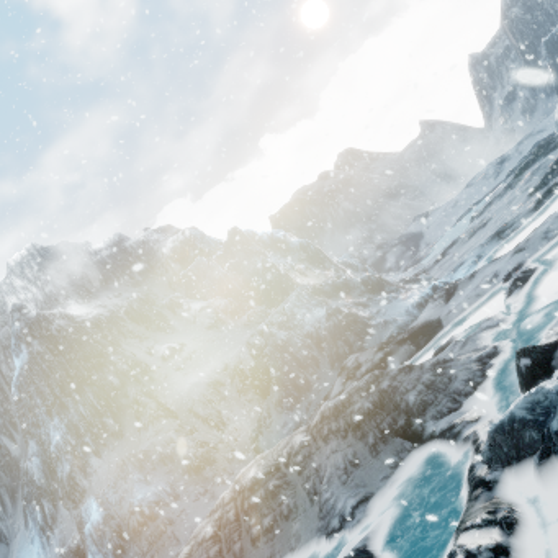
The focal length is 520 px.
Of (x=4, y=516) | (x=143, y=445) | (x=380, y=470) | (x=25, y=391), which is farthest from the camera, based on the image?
(x=4, y=516)

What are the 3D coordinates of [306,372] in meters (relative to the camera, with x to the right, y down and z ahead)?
(1.29, 4.61, 27.00)

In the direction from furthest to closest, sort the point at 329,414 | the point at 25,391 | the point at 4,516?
the point at 4,516 > the point at 25,391 > the point at 329,414

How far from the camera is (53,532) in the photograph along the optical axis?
32686 millimetres

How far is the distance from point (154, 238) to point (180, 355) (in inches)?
782

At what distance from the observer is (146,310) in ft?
145

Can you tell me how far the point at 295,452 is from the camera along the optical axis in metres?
14.5

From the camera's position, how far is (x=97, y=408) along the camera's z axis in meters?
34.7

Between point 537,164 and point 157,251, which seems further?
point 157,251

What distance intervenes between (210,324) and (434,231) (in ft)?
144

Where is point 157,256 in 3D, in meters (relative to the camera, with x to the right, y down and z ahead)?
(-12.66, -2.49, 53.33)

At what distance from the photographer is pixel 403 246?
76505 mm

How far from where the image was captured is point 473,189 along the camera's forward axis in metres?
72.9

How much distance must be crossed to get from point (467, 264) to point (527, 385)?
1851cm

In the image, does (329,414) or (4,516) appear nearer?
(329,414)

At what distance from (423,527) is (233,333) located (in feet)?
102

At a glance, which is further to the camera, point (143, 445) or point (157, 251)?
point (157, 251)

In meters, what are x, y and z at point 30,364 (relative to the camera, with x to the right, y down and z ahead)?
(-17.77, 5.95, 36.80)

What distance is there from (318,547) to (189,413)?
65.9ft

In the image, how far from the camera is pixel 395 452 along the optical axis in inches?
458

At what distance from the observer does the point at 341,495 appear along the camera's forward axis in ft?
38.3

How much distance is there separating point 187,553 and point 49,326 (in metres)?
28.1

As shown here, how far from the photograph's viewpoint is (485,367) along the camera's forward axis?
471 inches
